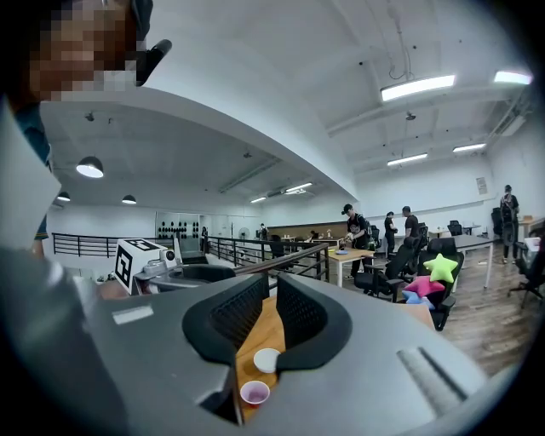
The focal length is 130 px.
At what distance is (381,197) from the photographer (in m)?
4.147

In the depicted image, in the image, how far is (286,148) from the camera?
1.391m

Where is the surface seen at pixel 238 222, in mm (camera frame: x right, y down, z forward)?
(-1712, 471, 6557)

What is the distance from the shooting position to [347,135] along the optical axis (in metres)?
2.900

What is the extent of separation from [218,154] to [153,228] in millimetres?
5156

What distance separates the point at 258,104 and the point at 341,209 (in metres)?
5.271

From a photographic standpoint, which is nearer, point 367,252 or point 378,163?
point 367,252

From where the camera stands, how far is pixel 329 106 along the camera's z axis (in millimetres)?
2109

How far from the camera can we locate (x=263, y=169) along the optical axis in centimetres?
444.3

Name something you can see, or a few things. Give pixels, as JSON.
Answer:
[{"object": "purple cup", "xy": [254, 392]}]

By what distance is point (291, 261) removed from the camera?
50.33 inches

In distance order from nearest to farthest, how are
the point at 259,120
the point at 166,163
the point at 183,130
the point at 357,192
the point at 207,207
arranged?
the point at 259,120 → the point at 183,130 → the point at 166,163 → the point at 357,192 → the point at 207,207

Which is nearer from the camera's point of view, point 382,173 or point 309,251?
point 309,251

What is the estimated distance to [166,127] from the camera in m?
2.133

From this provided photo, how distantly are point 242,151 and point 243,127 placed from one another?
2.804 meters

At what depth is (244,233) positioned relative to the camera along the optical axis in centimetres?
647.0

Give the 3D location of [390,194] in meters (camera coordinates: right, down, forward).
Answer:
(4.545, -0.729, 3.885)

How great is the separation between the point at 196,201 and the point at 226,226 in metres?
2.017
